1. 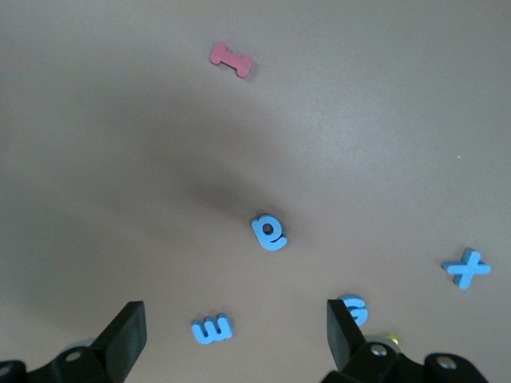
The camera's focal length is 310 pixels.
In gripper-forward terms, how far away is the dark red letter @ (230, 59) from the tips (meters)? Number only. 0.102
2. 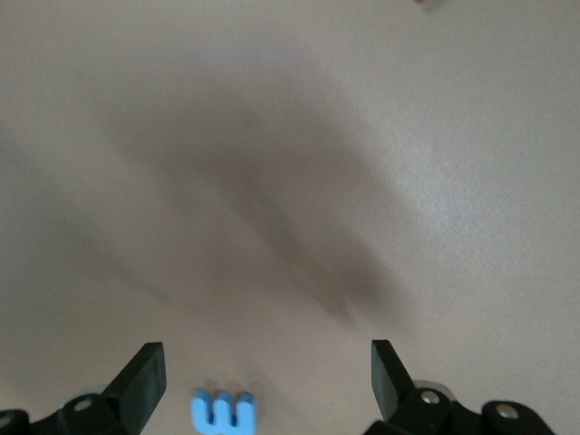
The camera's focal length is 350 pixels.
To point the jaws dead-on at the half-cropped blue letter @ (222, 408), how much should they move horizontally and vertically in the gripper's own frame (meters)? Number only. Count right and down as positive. (-0.028, +0.052)
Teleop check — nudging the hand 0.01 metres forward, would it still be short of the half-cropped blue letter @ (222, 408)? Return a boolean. true
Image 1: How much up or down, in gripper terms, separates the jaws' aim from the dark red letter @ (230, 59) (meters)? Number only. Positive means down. -0.156
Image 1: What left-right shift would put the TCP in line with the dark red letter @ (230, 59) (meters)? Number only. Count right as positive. -0.010
